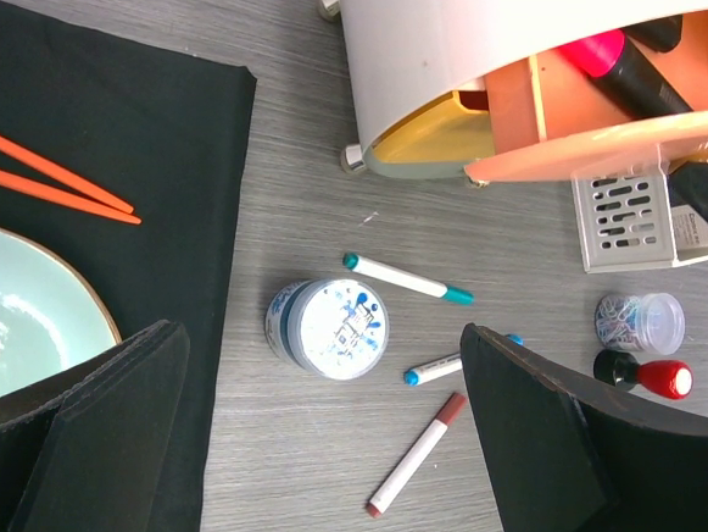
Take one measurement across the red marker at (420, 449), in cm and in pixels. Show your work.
Actual size ≈ 12.2 cm
Opposite edges: (370, 514), (462, 396)
Size in the image = √((462 - 370)² + (514 - 396)²) = 150 px
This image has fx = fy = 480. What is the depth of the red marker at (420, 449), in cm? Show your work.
Depth = focal length × actual size / size in the image = 480 × 12.2 / 150 = 39.0 cm
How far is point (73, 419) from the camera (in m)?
0.084
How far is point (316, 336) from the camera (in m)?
0.291
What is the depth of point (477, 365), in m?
0.135
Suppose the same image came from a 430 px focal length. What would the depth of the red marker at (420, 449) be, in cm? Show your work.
Depth = focal length × actual size / size in the image = 430 × 12.2 / 150 = 35.0 cm
